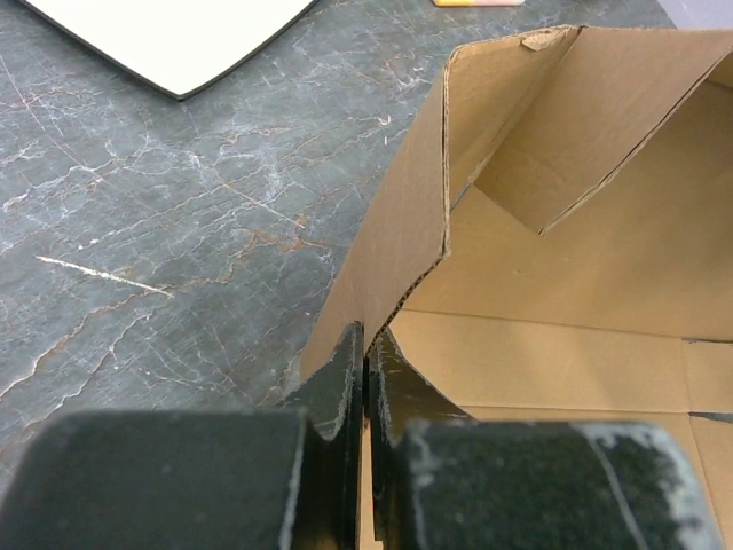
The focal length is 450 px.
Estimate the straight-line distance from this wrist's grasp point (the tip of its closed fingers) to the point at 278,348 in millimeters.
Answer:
119

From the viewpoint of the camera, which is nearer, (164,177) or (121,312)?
(121,312)

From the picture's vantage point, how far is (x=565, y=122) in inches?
5.53

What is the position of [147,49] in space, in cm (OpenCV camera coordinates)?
(-13.8, -13.9, 27.2)

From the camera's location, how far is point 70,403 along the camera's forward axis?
0.209 m

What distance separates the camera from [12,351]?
0.685ft

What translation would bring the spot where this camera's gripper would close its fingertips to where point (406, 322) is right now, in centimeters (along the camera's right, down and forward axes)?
(2.2, 1.0, 13.0)

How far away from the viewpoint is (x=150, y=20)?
283 mm

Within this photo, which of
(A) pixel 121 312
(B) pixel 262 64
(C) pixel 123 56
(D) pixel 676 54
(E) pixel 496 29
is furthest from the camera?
(E) pixel 496 29

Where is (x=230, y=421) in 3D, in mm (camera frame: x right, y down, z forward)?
(-11, 11, 34)

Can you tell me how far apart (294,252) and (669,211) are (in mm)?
204

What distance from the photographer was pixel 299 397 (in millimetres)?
87

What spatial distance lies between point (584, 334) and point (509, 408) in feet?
0.276

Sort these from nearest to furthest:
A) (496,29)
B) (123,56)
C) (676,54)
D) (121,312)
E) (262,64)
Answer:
(676,54) < (121,312) < (123,56) < (262,64) < (496,29)

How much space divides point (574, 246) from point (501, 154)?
10.6 centimetres

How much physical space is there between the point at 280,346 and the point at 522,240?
0.145 m

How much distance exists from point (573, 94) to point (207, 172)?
215mm

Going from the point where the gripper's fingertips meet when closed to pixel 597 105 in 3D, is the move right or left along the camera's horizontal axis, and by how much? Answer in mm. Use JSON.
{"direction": "right", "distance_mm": 68}

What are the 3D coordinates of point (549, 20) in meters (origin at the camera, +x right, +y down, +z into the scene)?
(0.191, -0.279, 0.483)

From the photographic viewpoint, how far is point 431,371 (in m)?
0.271

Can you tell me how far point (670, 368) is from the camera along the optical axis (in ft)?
1.041

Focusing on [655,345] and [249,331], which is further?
[655,345]

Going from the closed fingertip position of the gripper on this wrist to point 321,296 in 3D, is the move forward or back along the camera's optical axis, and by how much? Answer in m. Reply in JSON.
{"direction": "forward", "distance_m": 0.125}

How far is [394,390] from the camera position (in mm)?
90

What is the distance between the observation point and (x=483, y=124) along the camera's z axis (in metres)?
0.145

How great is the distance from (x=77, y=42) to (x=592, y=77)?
0.985 feet

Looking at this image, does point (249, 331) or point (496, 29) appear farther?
point (496, 29)
